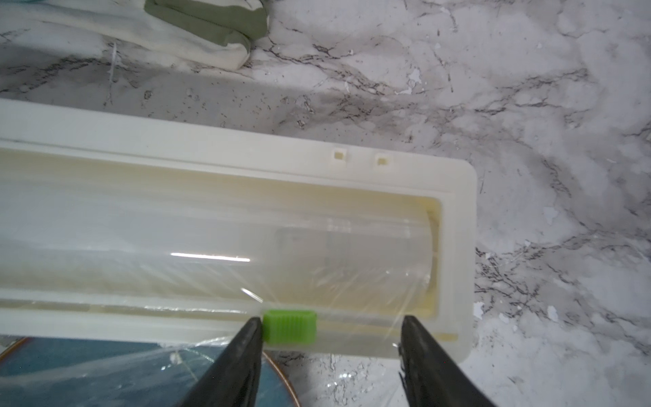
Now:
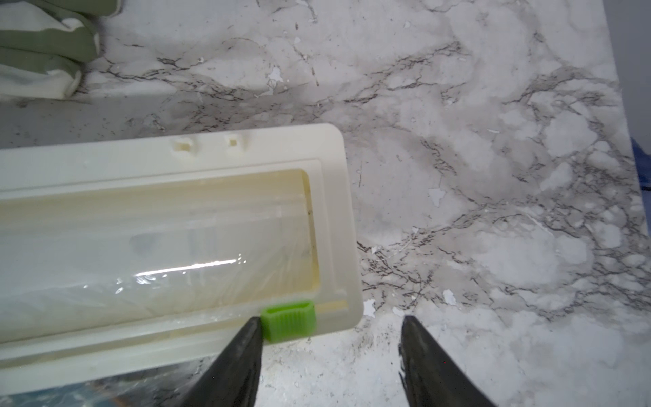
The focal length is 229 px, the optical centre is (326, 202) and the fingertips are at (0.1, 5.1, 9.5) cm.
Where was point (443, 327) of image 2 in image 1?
[543, 341]
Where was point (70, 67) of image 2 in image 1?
[246, 42]
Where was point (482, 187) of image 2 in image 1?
[594, 213]
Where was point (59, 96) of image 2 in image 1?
[234, 67]
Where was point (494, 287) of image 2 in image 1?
[595, 311]
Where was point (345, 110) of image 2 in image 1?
[474, 118]
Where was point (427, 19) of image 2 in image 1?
[559, 43]
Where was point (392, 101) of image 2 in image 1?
[518, 117]
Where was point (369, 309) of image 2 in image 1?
[478, 310]
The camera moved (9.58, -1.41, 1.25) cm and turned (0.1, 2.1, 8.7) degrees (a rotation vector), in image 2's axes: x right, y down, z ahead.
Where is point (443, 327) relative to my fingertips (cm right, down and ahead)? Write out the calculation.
Match in image 1: (543, 341)
Lens distortion: small
With the camera's turn undone = (543, 341) rotated by (-0.1, -2.1, -8.7) degrees = (545, 304)
Shift in x = 545 - 443 = 102 px
Pixels from centre = 545 - 326 = 219 px
Depth = (focal length · move right - pixels from centre · move ahead) / shift = (229 · 9.58 - 219 · 1.25) / 102 = (2193.82 - 273.75) / 102 = 1920.07 / 102 = 18.8 cm
Right of the camera ≈ 9.6 cm
Down from the camera ≈ 9.6 cm
From the fingertips = (right, down, depth) - fingertips = (9.6, 9.6, 18.8) - (0.1, 5.1, 9.5) = (9.5, 4.5, 9.3) cm
Between the fingers? no
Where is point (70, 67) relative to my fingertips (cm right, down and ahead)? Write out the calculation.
Match in image 1: (246, 42)
Lens distortion: small
With the camera's turn undone = (246, 42) rotated by (-0.1, -2.1, -8.7) degrees = (213, 55)
Shift in x = 213 - 70 = 143 px
Pixels from centre = 213 - 326 = -113 px
Depth = (focal length · move right - pixels from centre · move ahead) / shift = (229 · 9.58 - (-113) · 1.25) / 143 = (2193.82 - (-141.25)) / 143 = 2335.07 / 143 = 16.3 cm
Right of the camera ≈ -18.4 cm
Down from the camera ≈ -9.0 cm
From the fingertips = (right, down, depth) - fingertips = (-18.4, -9.0, 16.3) - (0.1, 5.1, 9.5) = (-18.5, -14.1, 6.8) cm
Between the fingers? no
